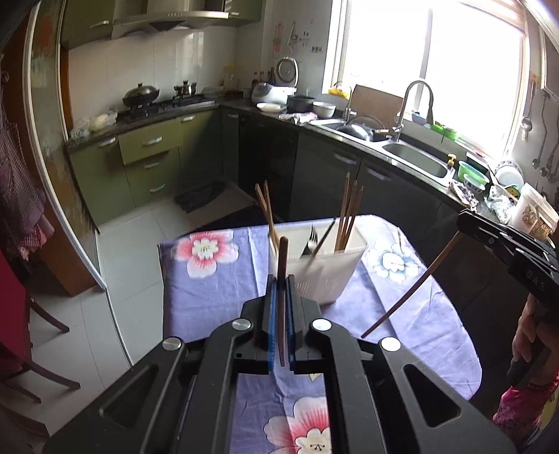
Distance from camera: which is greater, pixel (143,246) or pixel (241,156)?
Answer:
pixel (241,156)
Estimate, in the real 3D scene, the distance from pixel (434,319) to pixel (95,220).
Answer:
6.9 ft
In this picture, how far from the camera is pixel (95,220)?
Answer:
4.4 ft
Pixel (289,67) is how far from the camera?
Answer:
4.6 ft
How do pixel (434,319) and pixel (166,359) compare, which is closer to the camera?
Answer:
pixel (166,359)
